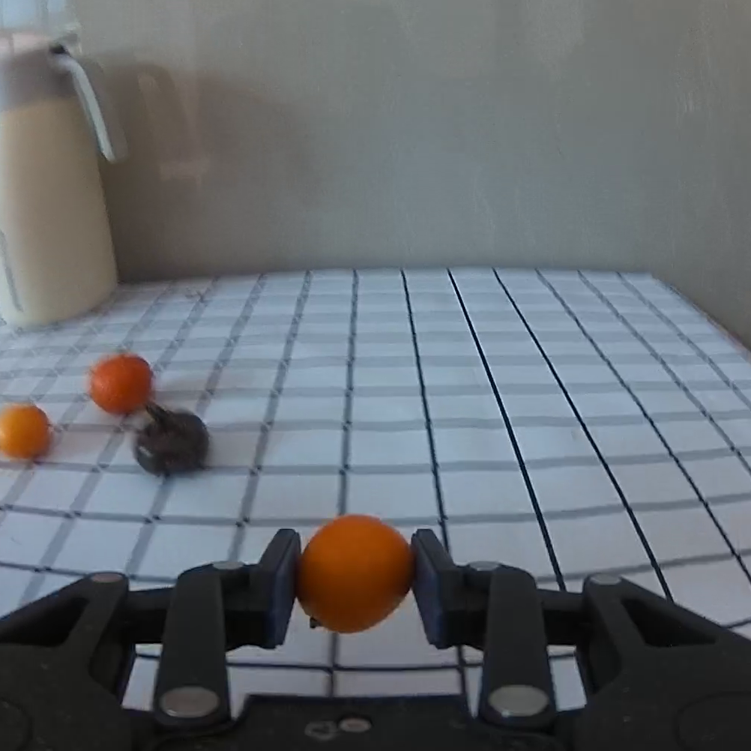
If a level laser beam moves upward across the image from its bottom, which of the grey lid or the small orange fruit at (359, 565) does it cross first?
the small orange fruit
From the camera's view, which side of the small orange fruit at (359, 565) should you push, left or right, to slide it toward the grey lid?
right
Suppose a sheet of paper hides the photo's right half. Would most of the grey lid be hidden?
no
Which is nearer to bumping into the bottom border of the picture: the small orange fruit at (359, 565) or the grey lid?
the small orange fruit
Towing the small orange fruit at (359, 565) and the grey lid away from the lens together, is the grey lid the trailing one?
no
